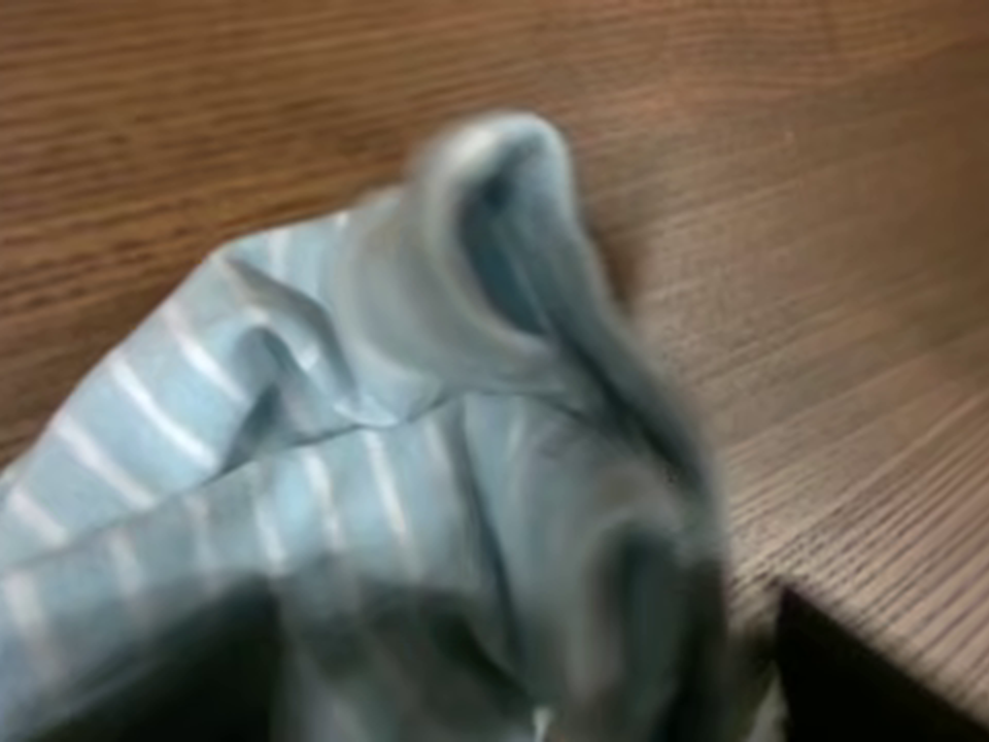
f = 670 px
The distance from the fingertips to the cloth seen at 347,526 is 4.8 cm.
